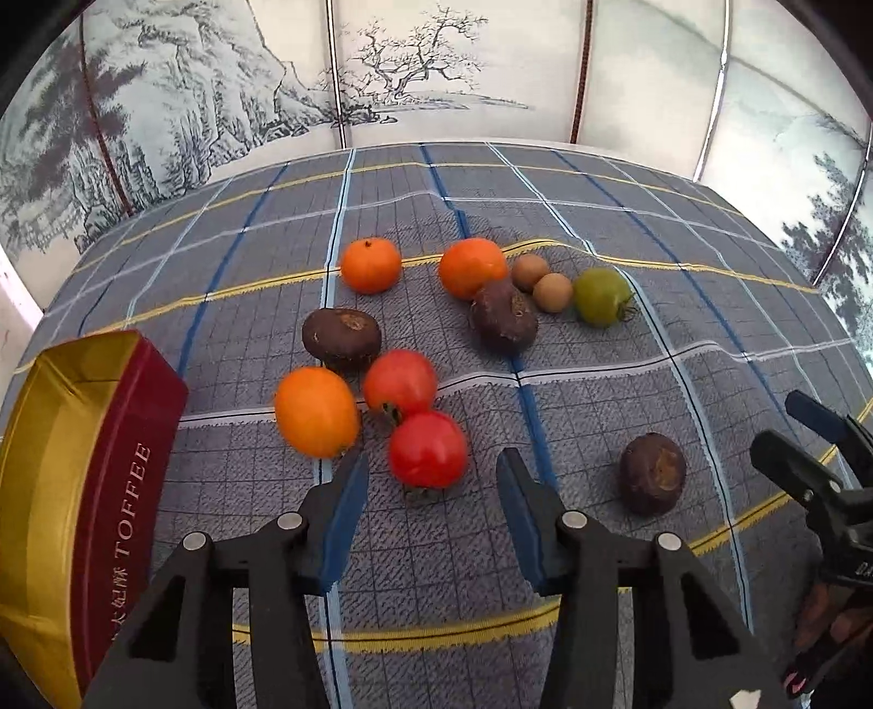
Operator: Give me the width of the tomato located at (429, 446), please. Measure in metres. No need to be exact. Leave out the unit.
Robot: 0.03
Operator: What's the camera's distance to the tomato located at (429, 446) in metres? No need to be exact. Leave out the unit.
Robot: 0.12
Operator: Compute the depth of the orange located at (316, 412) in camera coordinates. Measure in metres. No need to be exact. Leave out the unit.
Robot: 0.12
